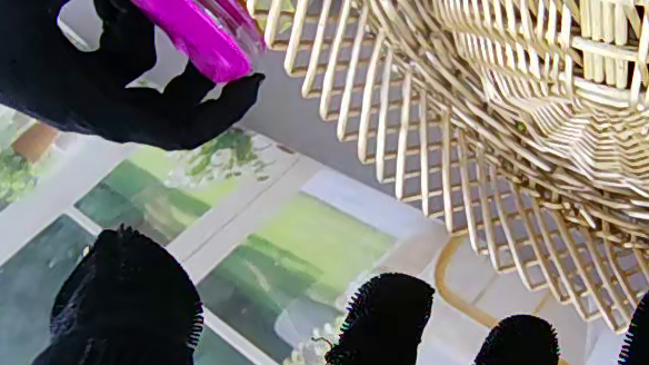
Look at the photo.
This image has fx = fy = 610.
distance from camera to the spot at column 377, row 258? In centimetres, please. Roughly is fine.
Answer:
60 centimetres, roughly.
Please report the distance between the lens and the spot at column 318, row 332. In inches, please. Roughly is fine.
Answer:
Around 23 inches.
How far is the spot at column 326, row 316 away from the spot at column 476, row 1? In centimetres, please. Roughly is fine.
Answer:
Best guess: 41 centimetres.
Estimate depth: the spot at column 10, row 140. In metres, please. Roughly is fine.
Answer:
I'd say 0.94 metres.
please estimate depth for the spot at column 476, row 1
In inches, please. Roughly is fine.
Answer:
Somewhere near 9 inches.
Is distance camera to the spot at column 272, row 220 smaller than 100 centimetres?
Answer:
yep
